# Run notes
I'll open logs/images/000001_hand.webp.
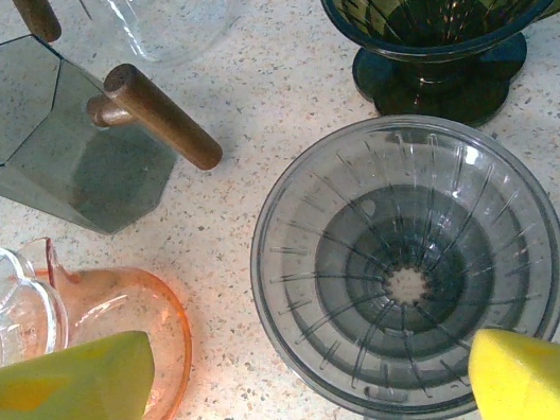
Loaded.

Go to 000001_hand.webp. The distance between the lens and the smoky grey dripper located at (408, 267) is 8.4 inches.
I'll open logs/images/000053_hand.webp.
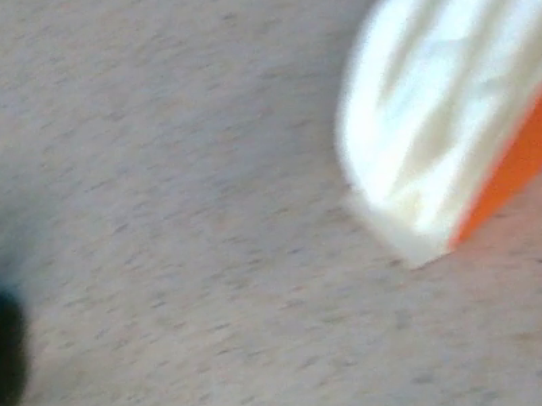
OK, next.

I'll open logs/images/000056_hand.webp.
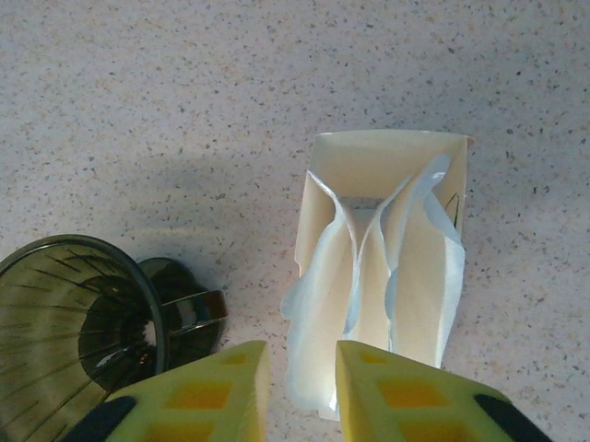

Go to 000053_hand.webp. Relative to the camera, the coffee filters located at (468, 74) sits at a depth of 6.8 inches.
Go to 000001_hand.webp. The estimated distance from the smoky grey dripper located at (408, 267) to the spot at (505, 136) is 3.6 inches.
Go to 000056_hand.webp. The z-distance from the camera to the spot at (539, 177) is 8.4 inches.
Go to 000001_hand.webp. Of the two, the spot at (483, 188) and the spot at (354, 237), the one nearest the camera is the spot at (483, 188).
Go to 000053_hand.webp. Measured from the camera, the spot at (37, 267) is 11.5 inches away.
